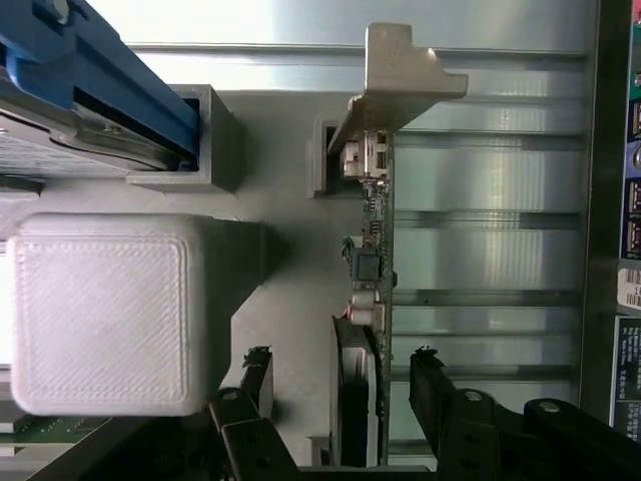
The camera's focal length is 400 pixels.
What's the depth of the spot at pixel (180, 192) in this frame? Roughly 18.8 cm from the viewpoint.
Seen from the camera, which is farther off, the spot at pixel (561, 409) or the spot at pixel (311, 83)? The spot at pixel (311, 83) lies farther out.
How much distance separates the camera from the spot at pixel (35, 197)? Estimated at 18.8 cm.
